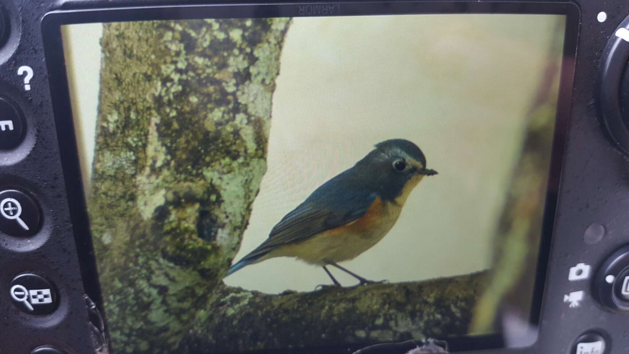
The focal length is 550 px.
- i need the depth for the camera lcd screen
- 2.9 inches
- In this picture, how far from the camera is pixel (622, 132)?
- 2.9 inches
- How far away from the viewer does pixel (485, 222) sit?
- 3.0 inches
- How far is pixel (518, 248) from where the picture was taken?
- 3.1 inches
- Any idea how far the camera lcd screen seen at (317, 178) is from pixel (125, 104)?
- 1.0 inches
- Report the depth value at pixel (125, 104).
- 2.7 inches
